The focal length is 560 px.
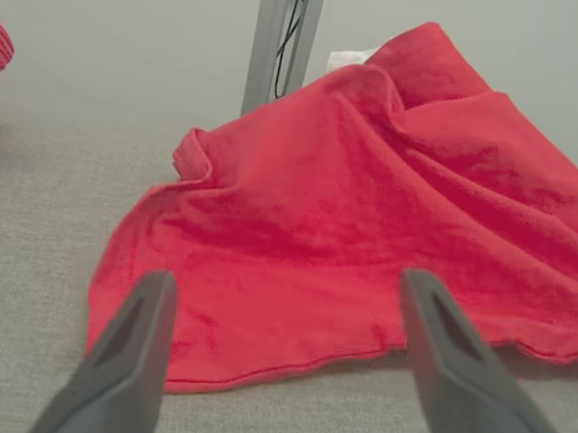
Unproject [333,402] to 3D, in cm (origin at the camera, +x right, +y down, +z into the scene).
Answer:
(1.6, 7.1, 21.6)

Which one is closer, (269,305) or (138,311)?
(138,311)

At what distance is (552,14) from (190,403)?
662 millimetres

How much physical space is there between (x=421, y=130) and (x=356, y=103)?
0.04 metres

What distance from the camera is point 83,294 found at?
0.23m

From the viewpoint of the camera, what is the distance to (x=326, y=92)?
290 mm

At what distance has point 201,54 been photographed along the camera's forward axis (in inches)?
25.86

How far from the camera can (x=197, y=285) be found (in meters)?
0.24

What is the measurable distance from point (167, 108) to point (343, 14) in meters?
0.24

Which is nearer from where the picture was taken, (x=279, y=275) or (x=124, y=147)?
(x=279, y=275)

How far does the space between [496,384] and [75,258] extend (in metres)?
0.22

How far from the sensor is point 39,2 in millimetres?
604

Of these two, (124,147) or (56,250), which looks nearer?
(56,250)

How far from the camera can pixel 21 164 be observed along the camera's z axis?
0.31m

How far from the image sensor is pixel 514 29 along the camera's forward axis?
0.68m

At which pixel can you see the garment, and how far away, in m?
[388, 198], 0.281 m

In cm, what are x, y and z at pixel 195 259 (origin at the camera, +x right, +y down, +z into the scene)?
(-4.2, 1.9, 25.4)

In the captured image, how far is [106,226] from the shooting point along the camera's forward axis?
0.909ft
